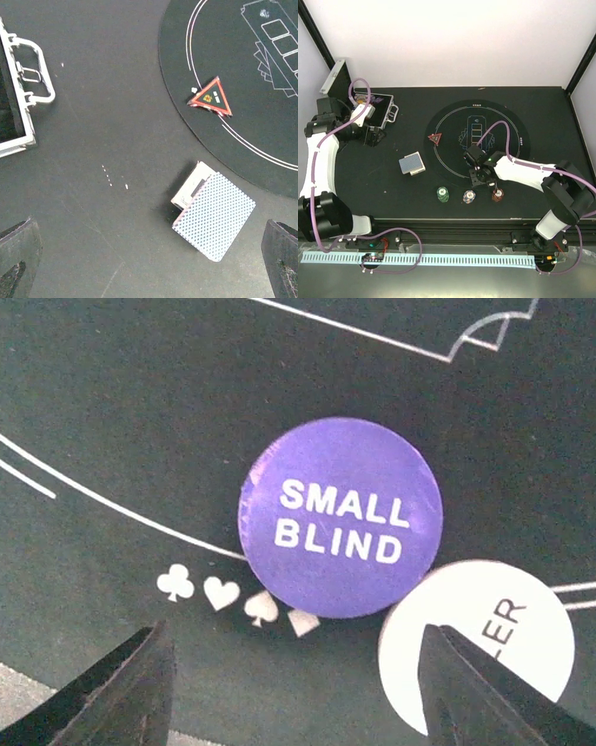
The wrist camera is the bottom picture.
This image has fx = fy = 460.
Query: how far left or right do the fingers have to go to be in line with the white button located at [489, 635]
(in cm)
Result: 4.7 centimetres to the right
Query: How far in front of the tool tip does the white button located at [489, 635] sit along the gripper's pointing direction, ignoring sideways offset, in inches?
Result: roughly 0.6 inches
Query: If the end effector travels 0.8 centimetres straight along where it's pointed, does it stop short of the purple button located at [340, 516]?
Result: yep
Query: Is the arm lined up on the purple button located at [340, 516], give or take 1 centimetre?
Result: nope
